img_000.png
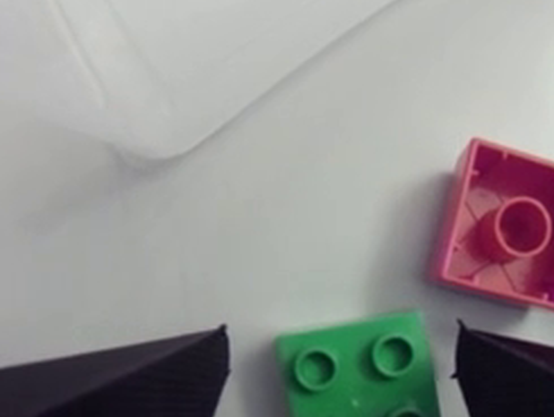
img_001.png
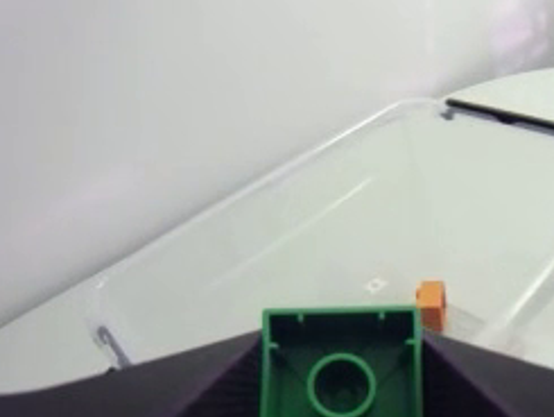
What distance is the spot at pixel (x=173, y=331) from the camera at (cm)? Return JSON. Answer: {"value_cm": 29.6}
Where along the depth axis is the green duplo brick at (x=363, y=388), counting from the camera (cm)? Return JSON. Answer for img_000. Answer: {"value_cm": 10.2}
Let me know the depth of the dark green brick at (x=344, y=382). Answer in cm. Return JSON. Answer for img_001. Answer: {"value_cm": 10.0}
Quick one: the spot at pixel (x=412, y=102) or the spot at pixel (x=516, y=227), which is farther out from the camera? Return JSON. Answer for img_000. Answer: {"value": "spot at pixel (x=412, y=102)"}
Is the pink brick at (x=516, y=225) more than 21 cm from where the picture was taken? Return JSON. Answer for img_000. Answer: {"value": false}
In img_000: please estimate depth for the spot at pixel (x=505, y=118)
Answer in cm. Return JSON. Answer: {"value_cm": 12.5}
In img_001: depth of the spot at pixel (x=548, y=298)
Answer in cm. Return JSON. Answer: {"value_cm": 19.4}
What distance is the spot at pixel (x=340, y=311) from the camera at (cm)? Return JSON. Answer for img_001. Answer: {"value_cm": 10.0}
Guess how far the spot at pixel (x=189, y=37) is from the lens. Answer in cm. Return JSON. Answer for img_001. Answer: {"value_cm": 58.5}
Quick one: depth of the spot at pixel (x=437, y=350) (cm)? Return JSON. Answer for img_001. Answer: {"value_cm": 8.3}
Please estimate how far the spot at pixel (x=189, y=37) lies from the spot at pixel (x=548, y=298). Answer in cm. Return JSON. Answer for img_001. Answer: {"value_cm": 51.0}
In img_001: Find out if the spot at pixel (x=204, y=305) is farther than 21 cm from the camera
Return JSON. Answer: {"value": true}
